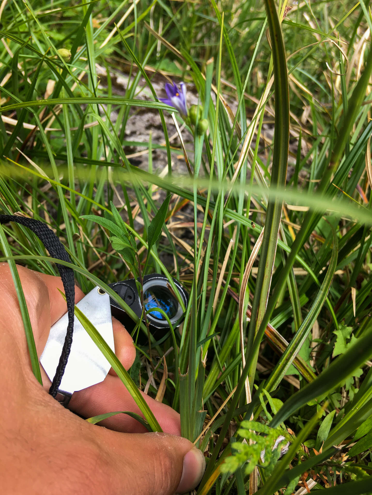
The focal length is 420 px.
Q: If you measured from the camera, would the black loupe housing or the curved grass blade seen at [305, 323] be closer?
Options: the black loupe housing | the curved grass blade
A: the curved grass blade
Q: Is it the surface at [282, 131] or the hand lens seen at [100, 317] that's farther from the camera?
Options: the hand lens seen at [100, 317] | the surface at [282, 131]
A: the hand lens seen at [100, 317]
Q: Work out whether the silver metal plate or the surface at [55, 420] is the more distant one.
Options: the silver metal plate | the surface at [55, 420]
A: the silver metal plate
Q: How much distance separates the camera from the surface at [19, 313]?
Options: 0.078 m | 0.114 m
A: 0.114 m
